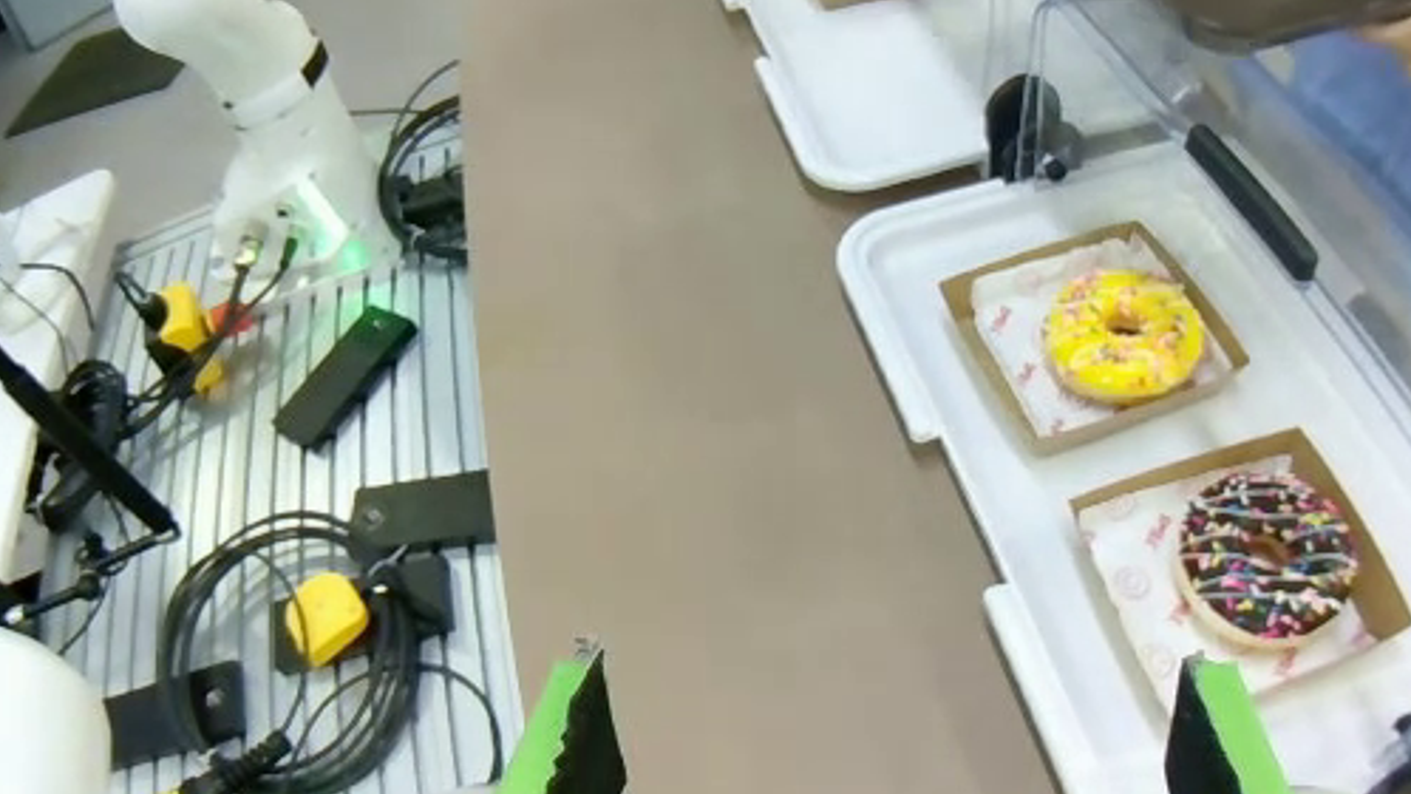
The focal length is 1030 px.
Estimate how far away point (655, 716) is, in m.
0.495
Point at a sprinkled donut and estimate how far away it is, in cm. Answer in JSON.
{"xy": [1267, 560], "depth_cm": 47.5}
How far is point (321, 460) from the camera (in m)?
0.792
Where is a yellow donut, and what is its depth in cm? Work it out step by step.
Location: (1120, 333)
Edge pixels: (1044, 337), (1202, 337)
Apparent span = 1202 − 1044 = 158 px
Actual span ≈ 9.3 cm
Depth = focal length × actual span ÷ apparent span = 1030 × 9.3 ÷ 158 = 60.6 cm
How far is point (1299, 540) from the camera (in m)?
0.481
